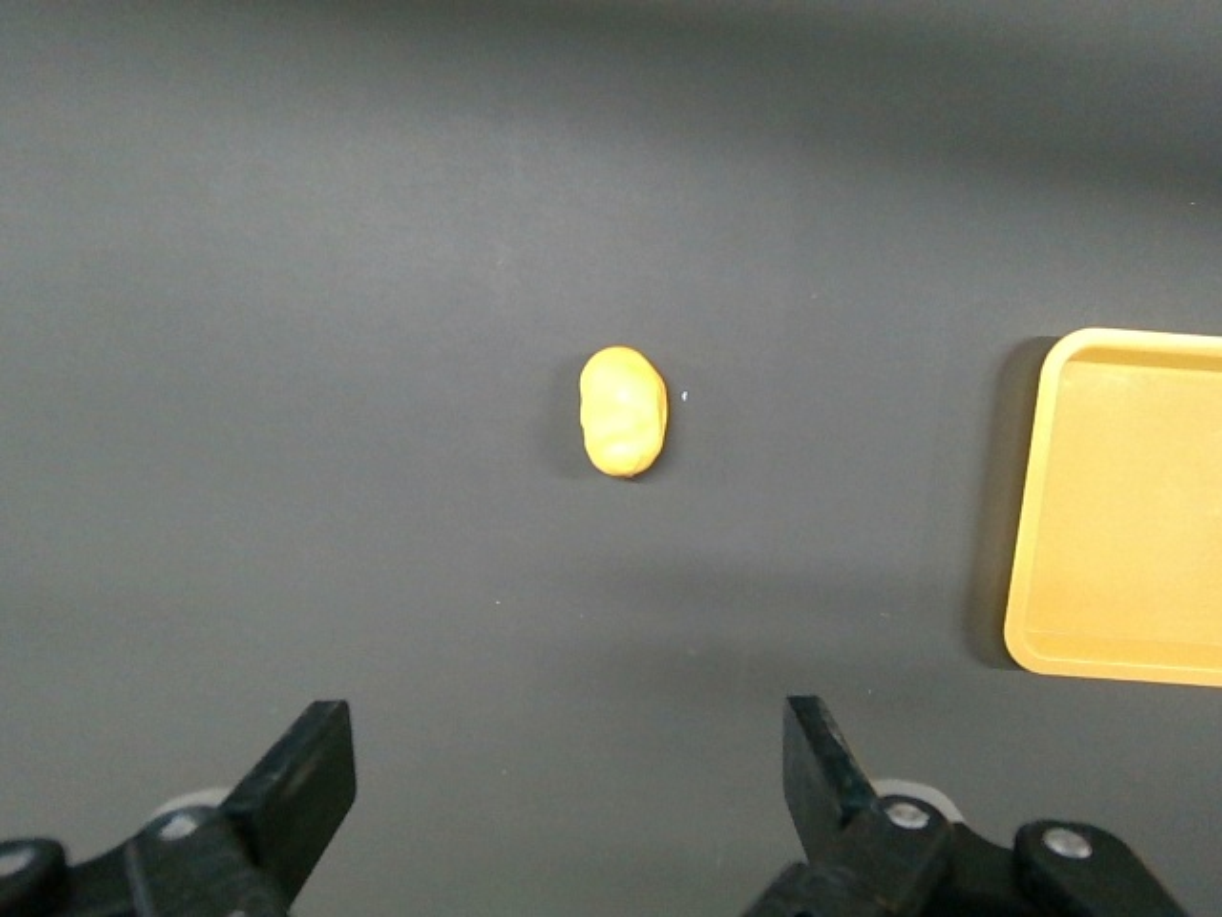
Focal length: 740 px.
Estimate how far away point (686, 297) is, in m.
0.561
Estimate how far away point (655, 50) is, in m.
0.538
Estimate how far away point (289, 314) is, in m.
0.565
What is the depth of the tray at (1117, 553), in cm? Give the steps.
True size ~ 26.3 cm
Edge pixels: (1111, 676), (1133, 331)
Size in pixels = sqrt((1133 - 1111)**2 + (676 - 331)**2) = 346 px
Depth = focal length * true size / size in pixels = 740 * 26.3 / 346 = 56.2 cm
